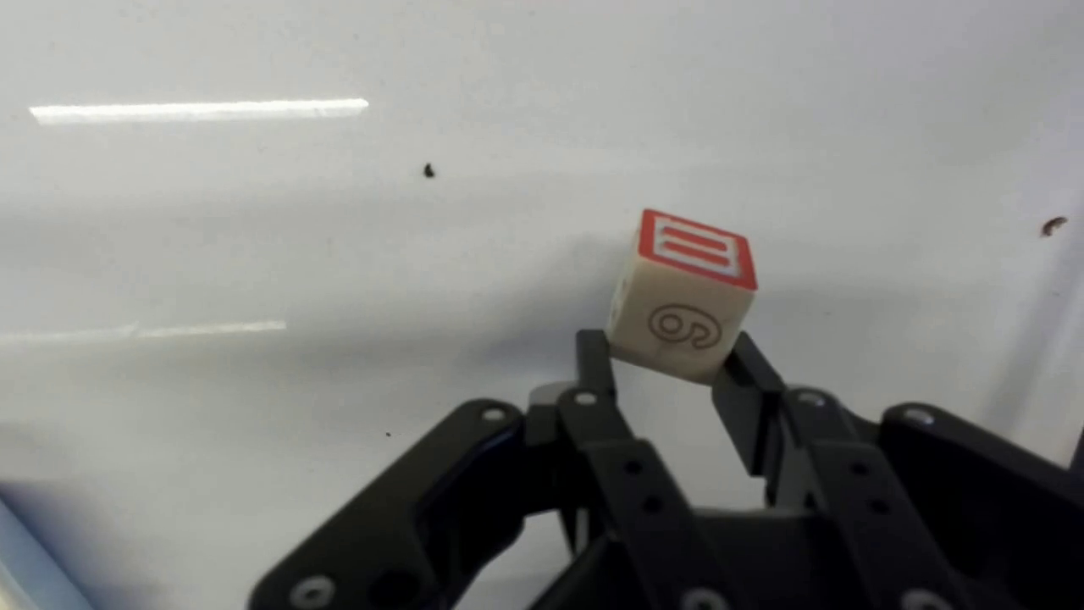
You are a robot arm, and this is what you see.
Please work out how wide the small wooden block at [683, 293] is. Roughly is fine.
3 cm

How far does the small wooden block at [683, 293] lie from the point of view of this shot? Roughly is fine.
14 cm

